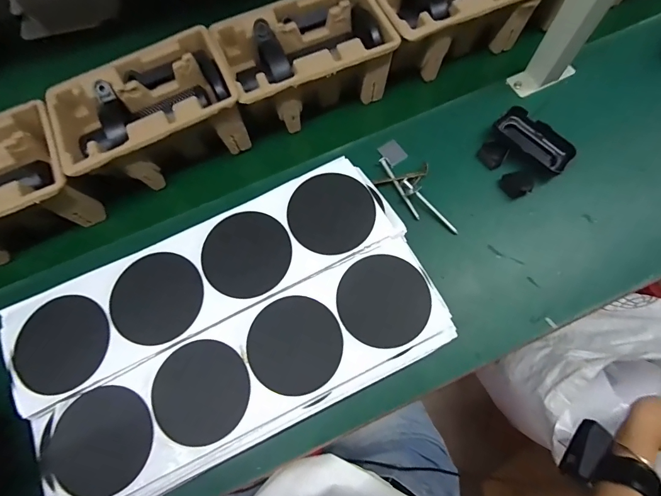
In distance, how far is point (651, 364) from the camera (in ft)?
2.264

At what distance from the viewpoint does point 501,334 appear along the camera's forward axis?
0.438 meters

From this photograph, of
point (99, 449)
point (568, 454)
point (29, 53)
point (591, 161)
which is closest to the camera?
point (99, 449)

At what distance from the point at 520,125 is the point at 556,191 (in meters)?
0.104

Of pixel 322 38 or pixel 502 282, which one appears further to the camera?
pixel 322 38

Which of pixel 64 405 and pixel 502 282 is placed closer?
pixel 64 405

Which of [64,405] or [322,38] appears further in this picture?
[322,38]

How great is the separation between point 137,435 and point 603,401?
2.255ft

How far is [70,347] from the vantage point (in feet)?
1.183

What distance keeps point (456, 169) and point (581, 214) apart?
0.568ft

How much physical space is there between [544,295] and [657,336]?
0.838 ft

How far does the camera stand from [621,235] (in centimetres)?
46.4

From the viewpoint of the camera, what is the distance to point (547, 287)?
453mm

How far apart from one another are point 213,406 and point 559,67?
61.7 cm

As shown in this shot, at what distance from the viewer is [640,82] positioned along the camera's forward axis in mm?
552

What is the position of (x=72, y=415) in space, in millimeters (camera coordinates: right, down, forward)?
(-251, 163, 354)

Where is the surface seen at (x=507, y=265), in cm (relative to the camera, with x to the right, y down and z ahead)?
(22.7, 2.2, 46.7)

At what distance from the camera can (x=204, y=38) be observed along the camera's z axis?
0.485 meters

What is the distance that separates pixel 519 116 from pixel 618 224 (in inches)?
7.58

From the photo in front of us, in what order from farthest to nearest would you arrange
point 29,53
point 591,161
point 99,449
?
point 29,53
point 591,161
point 99,449

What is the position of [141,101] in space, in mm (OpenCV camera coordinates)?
(-252, -196, 485)

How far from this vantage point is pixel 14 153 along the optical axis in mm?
462

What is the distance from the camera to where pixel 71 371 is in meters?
0.353
